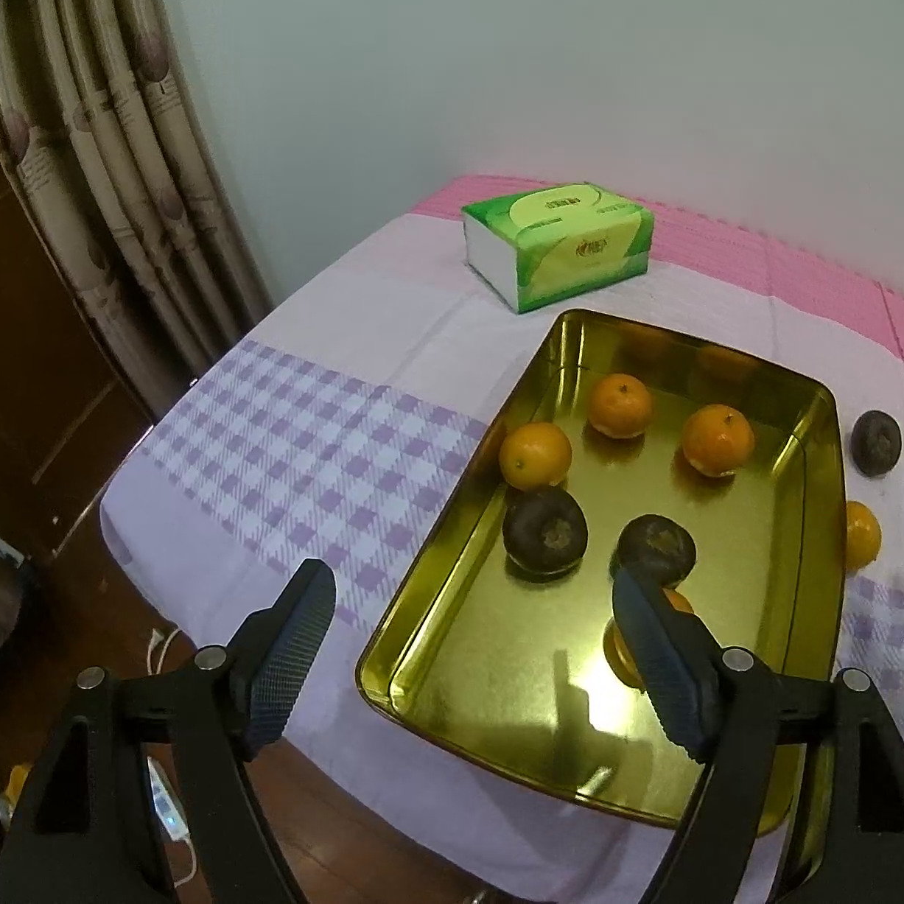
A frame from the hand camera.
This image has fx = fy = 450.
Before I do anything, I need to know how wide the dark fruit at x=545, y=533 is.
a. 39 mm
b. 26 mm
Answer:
a
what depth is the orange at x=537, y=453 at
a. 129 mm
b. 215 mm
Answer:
b
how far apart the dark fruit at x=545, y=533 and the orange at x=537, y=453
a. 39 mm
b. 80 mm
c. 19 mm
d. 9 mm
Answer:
a
